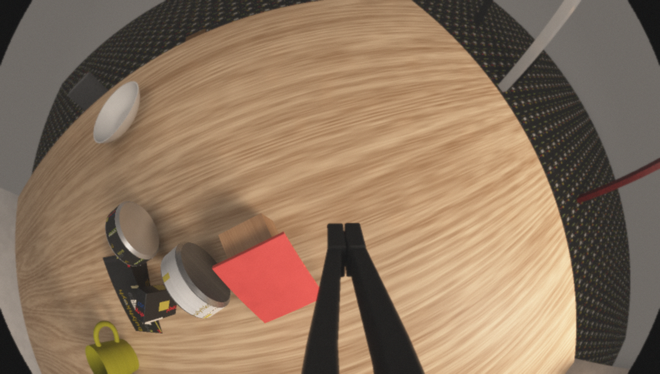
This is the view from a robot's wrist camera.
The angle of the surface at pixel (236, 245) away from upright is 90 degrees.
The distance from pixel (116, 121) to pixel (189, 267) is 428 millimeters.
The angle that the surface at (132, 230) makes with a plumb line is 0 degrees.
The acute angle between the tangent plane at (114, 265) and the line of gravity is 70 degrees.
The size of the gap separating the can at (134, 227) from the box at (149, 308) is 33 millimeters.
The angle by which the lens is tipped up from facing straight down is 17 degrees.
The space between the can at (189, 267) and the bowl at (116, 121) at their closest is 277 millimeters.
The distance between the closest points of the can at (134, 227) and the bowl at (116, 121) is 167 millimeters.
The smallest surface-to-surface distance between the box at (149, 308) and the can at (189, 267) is 44 millimeters.
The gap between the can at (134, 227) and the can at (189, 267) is 46 millimeters.
